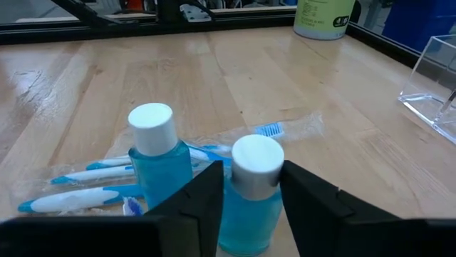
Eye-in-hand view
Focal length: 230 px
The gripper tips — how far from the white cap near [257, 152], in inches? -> 0.6
